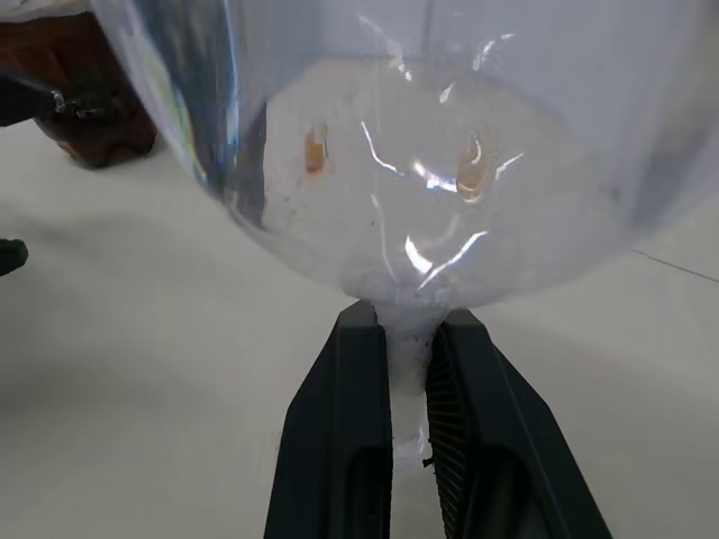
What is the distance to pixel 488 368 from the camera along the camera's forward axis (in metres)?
0.069

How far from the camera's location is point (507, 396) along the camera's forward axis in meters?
0.065

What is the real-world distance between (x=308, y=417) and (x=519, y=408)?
31mm

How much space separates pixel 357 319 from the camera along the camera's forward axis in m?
0.077

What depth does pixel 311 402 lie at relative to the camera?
65 mm

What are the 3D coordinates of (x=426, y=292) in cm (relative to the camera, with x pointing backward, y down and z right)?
(-8.0, 0.4, 1.3)

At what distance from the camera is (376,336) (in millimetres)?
73

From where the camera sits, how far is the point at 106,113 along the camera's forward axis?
264 mm

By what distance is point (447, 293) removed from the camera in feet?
0.275

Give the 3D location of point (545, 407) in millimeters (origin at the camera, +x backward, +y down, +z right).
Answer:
(-66, 21, 29)

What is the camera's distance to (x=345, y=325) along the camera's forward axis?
0.076 metres

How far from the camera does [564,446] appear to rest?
62 mm

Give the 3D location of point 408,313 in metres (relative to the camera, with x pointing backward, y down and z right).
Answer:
(-0.078, 0.008, 0.010)
